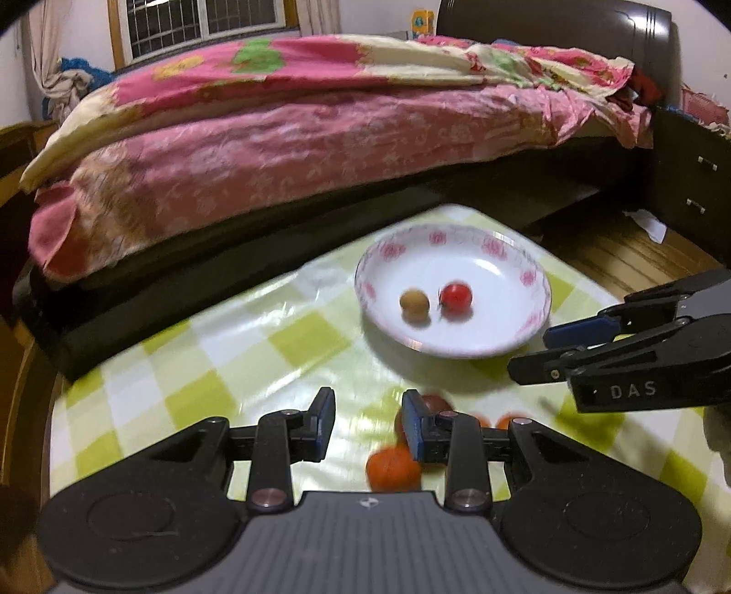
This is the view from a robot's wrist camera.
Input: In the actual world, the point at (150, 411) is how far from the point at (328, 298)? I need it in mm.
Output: Best guess: 200mm.
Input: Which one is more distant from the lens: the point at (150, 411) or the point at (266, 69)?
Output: My answer is the point at (266, 69).
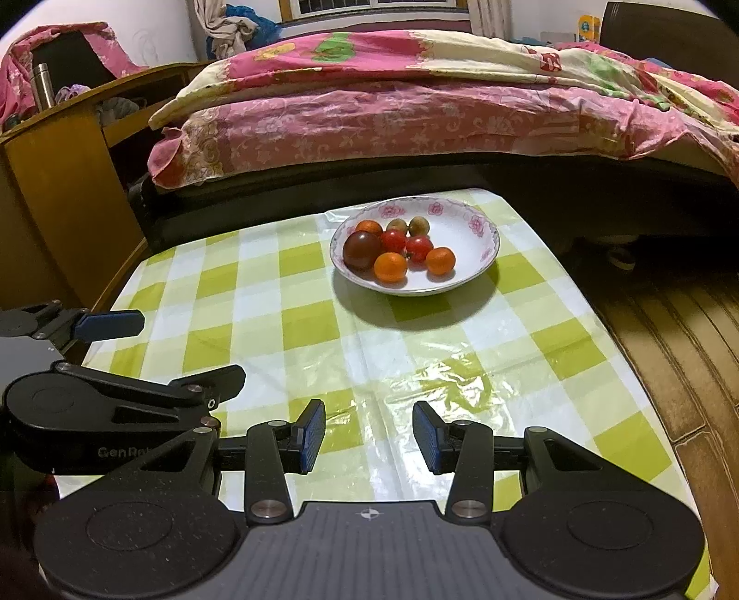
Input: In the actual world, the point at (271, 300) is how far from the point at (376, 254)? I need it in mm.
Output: Best guess: 124mm.
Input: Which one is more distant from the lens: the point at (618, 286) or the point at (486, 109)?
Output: My answer is the point at (618, 286).
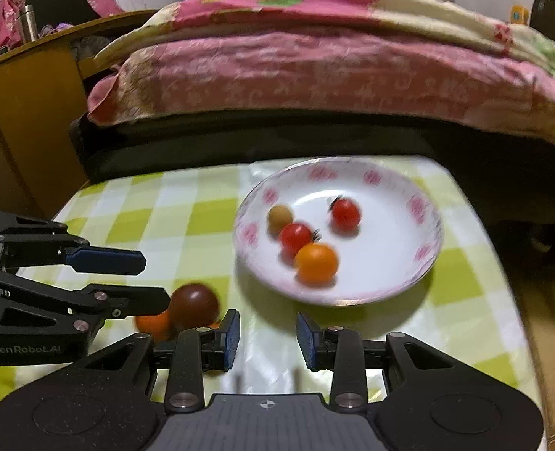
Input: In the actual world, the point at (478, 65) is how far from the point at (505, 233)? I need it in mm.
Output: Best guess: 514mm.
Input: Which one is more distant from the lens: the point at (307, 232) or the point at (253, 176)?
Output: My answer is the point at (253, 176).
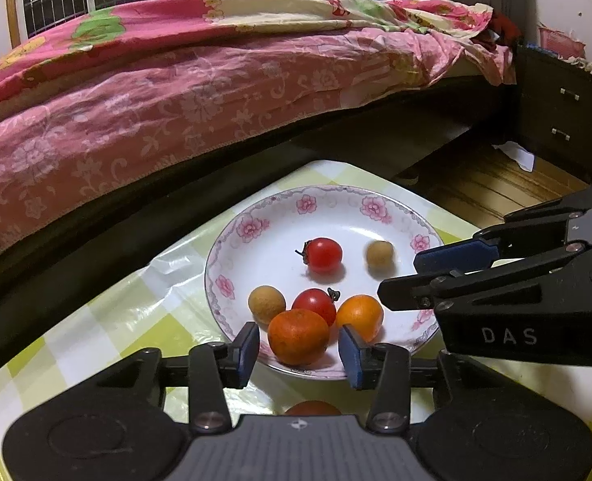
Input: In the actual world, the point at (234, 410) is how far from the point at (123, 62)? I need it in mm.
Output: Best guess: 312mm.
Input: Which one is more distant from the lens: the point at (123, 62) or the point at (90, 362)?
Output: My answer is the point at (123, 62).
